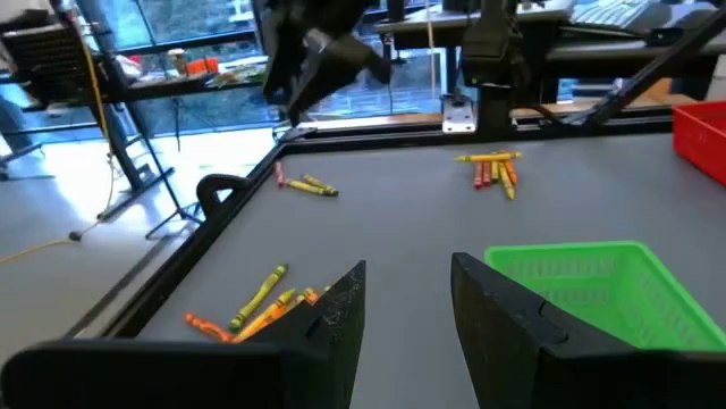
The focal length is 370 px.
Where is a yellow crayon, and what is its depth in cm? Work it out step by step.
Pixel: (276, 276)
Endpoints: (230, 331), (286, 263)
Span in the image = sqrt((286 - 230)^2 + (331 - 263)^2) = 88 px
Physical span: about 8.7 cm
Distance = focal length * physical span / span in the image = 370 * 8.7 / 88 = 36.6 cm
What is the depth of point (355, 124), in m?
0.70
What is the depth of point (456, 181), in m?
0.49
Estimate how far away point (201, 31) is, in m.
3.17
